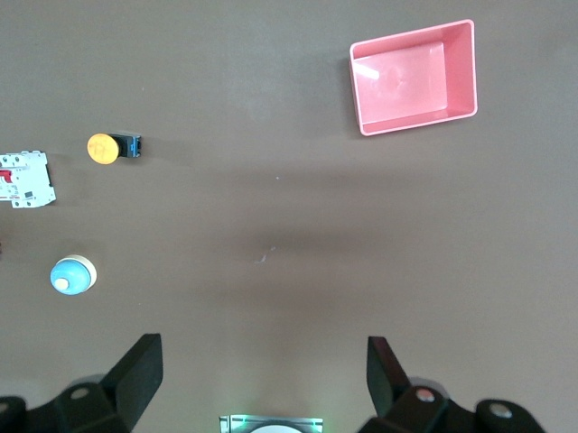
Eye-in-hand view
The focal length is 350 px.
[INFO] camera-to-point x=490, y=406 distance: 9.9 cm
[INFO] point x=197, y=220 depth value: 55.3 cm
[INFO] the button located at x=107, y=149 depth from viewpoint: 44.7 cm
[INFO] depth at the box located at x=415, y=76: 48.1 cm
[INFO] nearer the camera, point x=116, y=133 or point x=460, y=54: point x=460, y=54
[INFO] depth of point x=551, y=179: 51.9 cm
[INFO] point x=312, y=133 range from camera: 50.9 cm
